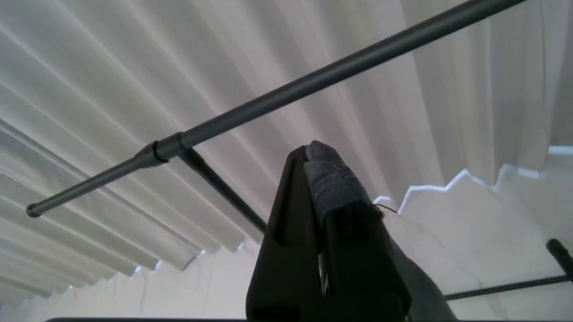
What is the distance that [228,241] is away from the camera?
168.3 centimetres

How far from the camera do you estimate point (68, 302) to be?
211.9 centimetres

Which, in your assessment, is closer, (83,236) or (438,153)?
(438,153)

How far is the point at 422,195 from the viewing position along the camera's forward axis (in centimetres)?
140.3

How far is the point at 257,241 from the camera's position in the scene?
5.372ft

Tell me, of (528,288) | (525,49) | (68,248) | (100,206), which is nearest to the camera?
(525,49)

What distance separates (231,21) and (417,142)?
85.4 cm

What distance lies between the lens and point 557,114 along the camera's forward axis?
3.399 feet

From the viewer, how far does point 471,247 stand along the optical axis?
3.861 ft

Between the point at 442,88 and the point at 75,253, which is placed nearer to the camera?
the point at 442,88

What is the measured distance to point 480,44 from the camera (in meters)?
0.87

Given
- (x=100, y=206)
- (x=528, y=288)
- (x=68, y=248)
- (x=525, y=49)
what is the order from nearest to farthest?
(x=525, y=49) < (x=528, y=288) < (x=100, y=206) < (x=68, y=248)

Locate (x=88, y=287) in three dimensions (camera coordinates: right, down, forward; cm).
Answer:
(-144.8, 92.1, 211.5)

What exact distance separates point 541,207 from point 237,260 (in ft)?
4.73

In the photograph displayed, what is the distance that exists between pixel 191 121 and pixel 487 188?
1297 millimetres

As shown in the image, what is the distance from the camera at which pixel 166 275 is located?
1.86 meters

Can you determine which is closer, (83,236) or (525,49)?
(525,49)

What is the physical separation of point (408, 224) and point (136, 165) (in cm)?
126.4

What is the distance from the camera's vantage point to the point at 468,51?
902 mm

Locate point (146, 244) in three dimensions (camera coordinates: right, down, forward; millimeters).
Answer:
(-813, 482, 1694)

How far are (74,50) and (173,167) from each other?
1.784ft

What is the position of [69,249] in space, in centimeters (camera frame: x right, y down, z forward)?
(-130.9, 53.2, 174.5)

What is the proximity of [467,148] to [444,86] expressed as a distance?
0.35 m
